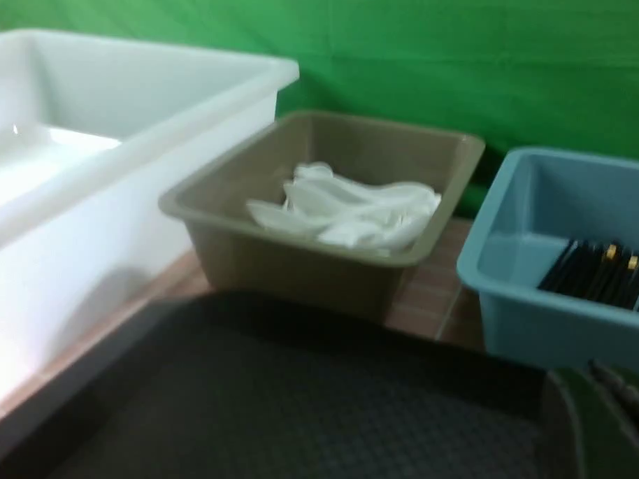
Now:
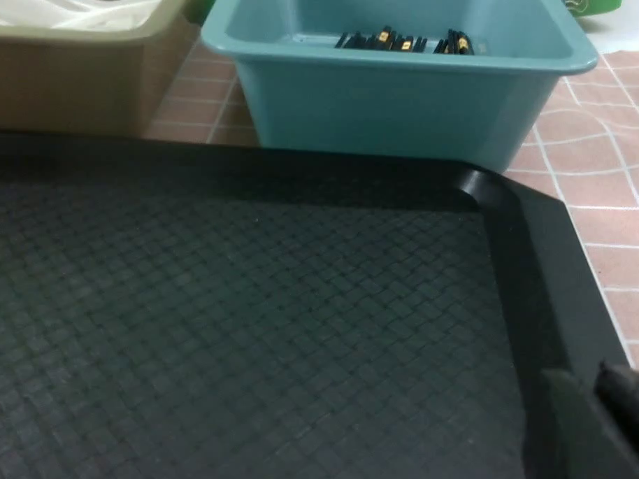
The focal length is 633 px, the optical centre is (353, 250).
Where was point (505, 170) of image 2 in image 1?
out of view
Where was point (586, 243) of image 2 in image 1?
out of view
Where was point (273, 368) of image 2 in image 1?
out of view
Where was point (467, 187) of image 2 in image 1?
out of view
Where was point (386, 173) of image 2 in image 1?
hidden
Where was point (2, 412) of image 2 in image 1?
out of view
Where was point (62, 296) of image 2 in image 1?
[315, 464]
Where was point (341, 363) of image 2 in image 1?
out of view
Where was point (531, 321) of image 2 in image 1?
out of view
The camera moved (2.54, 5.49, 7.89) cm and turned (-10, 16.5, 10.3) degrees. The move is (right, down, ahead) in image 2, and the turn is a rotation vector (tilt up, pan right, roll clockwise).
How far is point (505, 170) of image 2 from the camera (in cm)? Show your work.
Same point in image 1: out of view, so can't triangulate
Depth by eye: about 45.2 cm
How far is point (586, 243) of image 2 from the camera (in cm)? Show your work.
Same point in image 1: out of view, so can't triangulate
Depth by eye: about 39.3 cm
